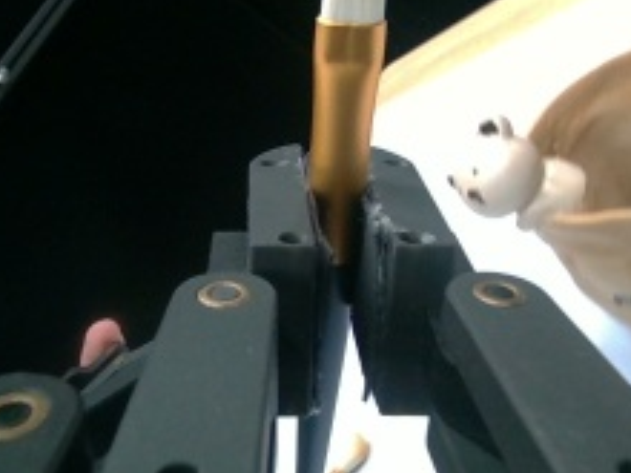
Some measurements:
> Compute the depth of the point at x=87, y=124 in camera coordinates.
1127 millimeters
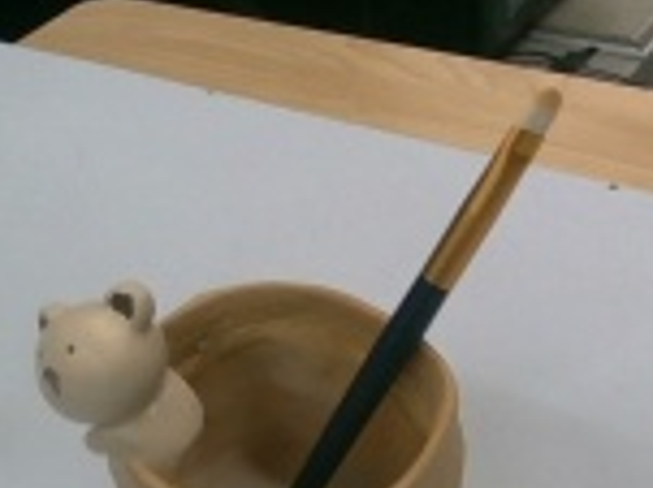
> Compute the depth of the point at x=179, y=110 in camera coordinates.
453 millimeters
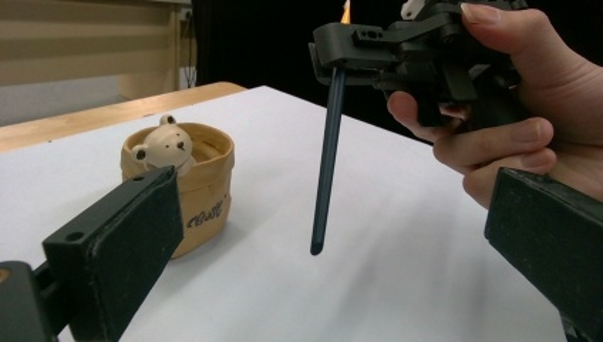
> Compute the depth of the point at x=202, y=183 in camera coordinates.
211 millimeters
